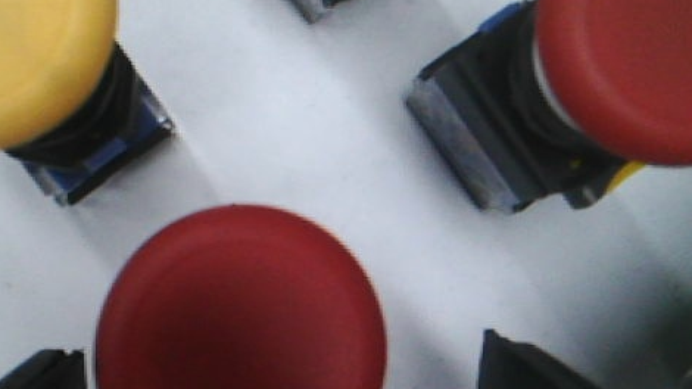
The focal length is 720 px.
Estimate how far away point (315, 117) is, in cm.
17.0
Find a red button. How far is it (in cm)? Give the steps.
Pixel: (242, 332)
Edges: (96, 354), (385, 354)
Apparent size = 385 − 96 = 289 px
True size ≈ 3.8 cm
Distance from the camera = focal length × true size / apparent size = 720 × 3.8 / 289 = 9.5 cm
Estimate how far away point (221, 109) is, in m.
0.169
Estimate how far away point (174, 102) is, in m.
0.169
